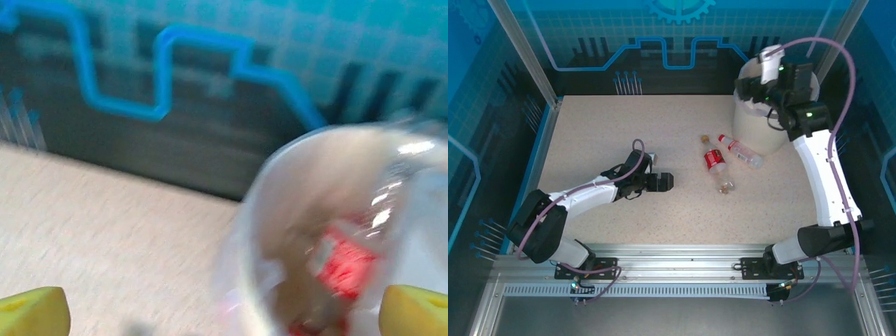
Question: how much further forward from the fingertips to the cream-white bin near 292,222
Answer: 27.1 cm

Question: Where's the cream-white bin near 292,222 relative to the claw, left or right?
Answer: right

